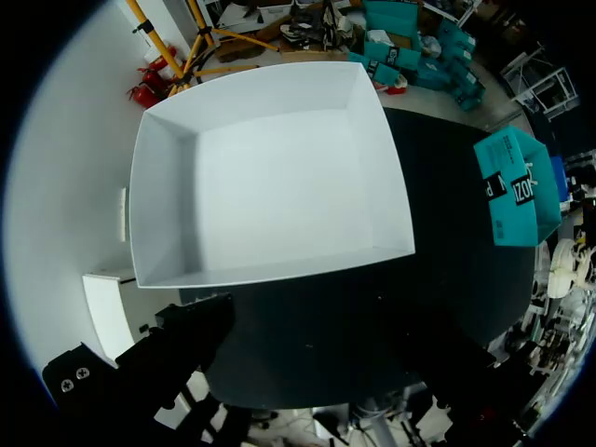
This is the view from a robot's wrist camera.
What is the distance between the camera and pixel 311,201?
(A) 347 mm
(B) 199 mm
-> A
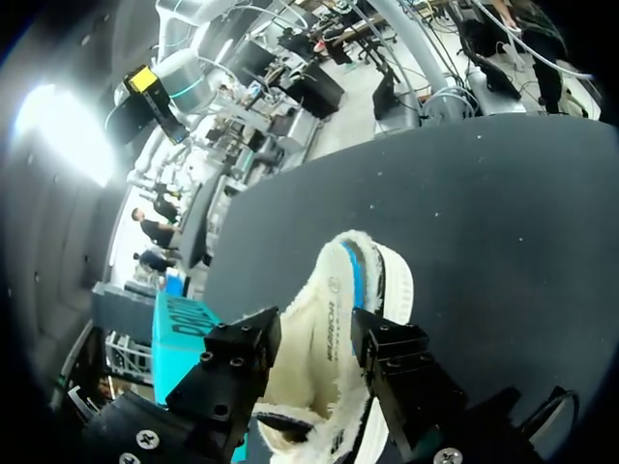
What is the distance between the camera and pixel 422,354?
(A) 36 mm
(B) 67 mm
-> B
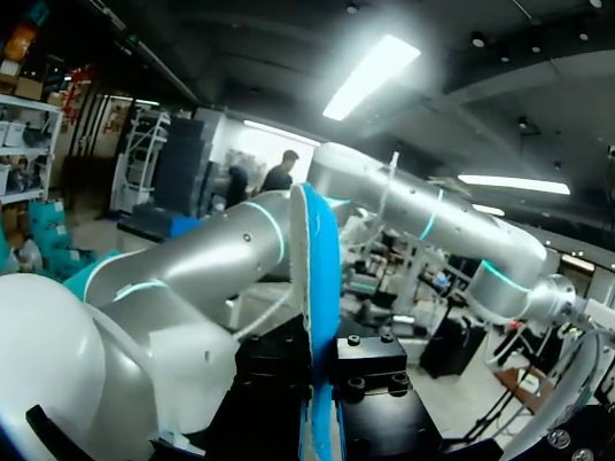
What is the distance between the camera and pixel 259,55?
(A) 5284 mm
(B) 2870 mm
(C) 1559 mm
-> B
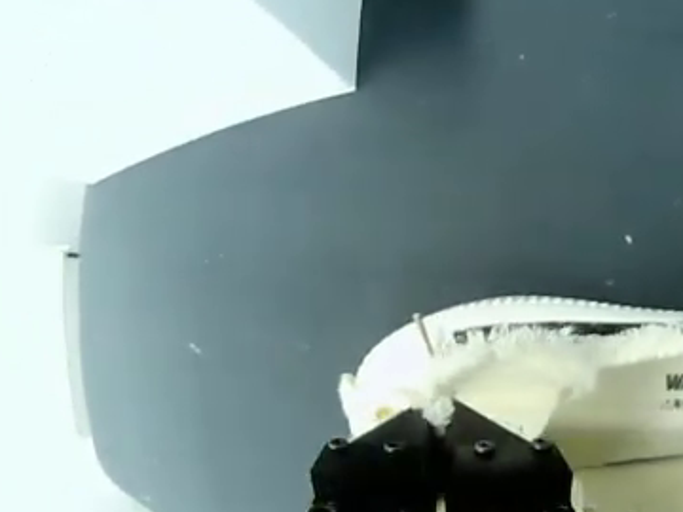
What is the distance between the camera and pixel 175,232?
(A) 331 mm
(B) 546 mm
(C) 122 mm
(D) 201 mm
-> A
